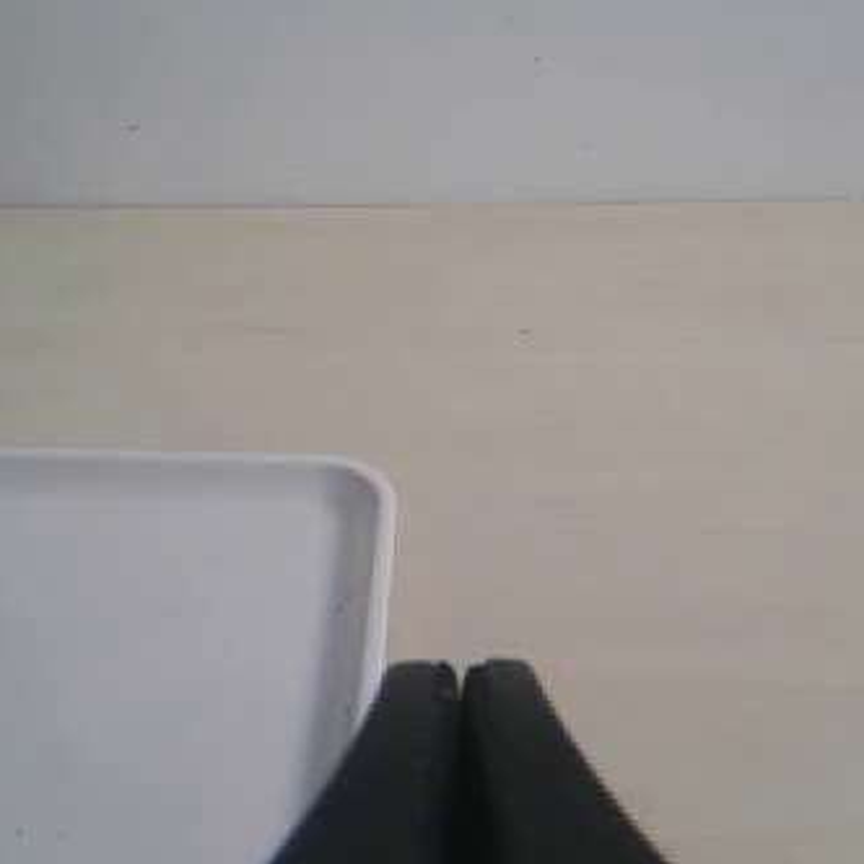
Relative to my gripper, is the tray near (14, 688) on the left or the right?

From what I can see, left.

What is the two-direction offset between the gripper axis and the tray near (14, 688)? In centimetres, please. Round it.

Move the gripper 13 centimetres left and 14 centimetres down.

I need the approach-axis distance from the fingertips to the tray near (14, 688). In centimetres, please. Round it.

23 centimetres along the approach axis.

